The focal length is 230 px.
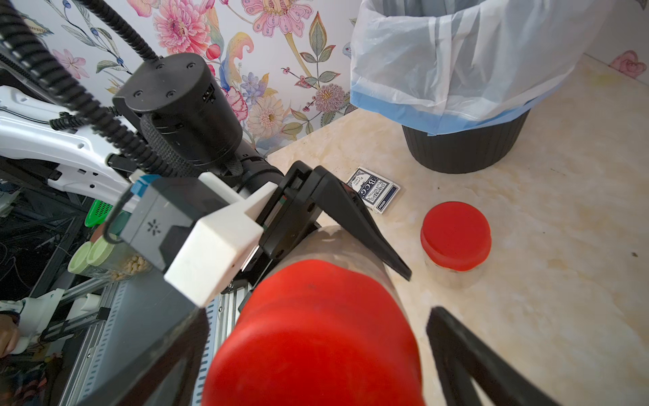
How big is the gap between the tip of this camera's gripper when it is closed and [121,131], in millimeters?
115

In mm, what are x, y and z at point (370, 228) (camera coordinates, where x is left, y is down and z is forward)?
(-35, 20, 149)

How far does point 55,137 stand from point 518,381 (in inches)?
14.20

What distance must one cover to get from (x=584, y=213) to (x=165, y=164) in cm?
48.9

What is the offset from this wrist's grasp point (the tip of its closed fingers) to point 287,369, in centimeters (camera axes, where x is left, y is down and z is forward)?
(0.8, -0.9, -3.7)

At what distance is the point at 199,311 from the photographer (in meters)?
0.091

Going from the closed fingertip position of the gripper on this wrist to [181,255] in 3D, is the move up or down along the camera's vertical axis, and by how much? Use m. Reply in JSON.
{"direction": "up", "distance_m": 0.030}

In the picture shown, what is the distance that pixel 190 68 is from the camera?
14.9 cm

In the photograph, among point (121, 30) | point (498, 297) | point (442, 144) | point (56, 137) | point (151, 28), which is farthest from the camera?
point (151, 28)

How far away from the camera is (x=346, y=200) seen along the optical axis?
14.8 centimetres

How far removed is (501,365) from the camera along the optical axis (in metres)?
0.064

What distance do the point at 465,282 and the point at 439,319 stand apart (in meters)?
0.306

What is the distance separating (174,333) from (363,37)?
30.9 centimetres

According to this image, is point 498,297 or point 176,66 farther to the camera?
point 498,297

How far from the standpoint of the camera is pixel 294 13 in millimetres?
509

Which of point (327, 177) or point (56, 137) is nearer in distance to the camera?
point (327, 177)

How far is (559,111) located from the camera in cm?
39.3

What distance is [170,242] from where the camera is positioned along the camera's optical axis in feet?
0.279

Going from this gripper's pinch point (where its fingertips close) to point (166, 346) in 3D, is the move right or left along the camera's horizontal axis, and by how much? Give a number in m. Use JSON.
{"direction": "left", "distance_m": 0.049}

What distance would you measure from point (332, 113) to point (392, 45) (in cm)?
46.8

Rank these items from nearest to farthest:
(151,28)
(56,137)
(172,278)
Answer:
(172,278), (56,137), (151,28)

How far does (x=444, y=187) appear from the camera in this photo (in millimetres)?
416

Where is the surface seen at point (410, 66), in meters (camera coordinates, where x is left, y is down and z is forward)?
(-0.107, -0.136, 0.260)

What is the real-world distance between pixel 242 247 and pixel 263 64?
1.961ft

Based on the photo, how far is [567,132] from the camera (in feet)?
1.216

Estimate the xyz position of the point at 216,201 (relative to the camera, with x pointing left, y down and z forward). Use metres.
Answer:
(0.046, 0.003, 0.105)
